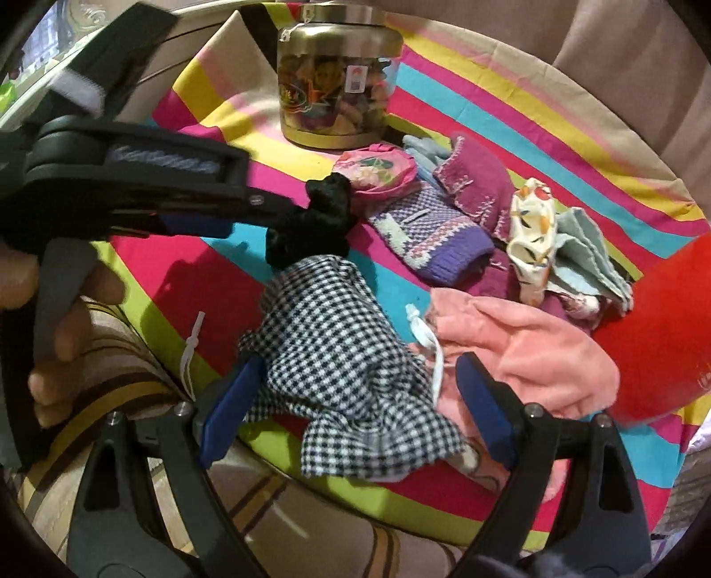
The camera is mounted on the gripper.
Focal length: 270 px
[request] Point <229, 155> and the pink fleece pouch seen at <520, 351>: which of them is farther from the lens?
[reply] The pink fleece pouch seen at <520, 351>
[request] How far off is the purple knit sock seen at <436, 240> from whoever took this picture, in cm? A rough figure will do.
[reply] About 20 cm
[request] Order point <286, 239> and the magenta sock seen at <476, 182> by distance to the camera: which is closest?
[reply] Point <286, 239>
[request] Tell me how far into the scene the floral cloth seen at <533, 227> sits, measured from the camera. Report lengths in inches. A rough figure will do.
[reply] About 7 in
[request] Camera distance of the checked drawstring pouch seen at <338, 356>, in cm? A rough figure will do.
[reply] About 12 cm
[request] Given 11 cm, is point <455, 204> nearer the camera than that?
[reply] Nope
